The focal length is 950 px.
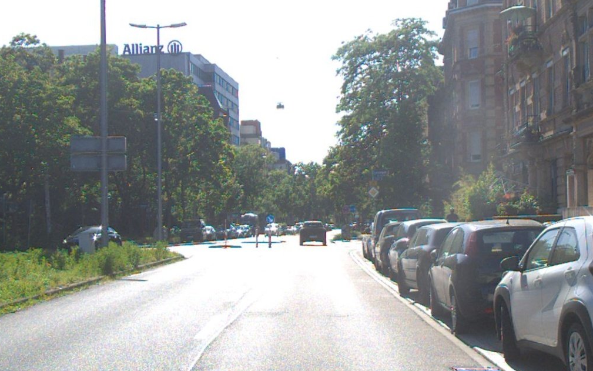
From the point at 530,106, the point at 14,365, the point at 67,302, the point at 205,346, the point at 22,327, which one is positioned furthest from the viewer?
the point at 530,106

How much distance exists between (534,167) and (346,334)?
3150cm

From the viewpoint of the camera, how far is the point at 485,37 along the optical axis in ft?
219

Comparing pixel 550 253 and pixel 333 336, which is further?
pixel 333 336

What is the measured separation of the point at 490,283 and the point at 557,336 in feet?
12.3

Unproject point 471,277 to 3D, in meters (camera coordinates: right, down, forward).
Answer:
(2.34, 1.18, 12.65)

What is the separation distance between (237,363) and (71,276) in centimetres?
1295

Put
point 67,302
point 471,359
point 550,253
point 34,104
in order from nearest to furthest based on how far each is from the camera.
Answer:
point 550,253 < point 471,359 < point 67,302 < point 34,104

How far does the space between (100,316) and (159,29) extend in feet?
81.5

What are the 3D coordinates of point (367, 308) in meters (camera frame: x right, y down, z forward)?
(1.29, 2.13, 17.23)

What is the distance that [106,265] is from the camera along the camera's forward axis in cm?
2496

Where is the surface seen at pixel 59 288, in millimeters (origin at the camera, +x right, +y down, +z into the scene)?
(-4894, 2040, 19731)

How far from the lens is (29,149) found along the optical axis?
58.1m

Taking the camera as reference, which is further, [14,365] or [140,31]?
[140,31]

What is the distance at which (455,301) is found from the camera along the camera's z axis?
519 inches

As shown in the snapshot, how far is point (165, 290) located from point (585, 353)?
13914 millimetres

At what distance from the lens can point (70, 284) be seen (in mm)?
20900

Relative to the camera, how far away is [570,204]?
1367 inches

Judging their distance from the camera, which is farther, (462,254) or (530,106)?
(530,106)

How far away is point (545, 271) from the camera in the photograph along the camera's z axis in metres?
9.34

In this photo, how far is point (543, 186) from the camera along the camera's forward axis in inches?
1610

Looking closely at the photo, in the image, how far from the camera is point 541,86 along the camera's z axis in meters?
41.3

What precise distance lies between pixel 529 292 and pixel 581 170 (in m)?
22.1
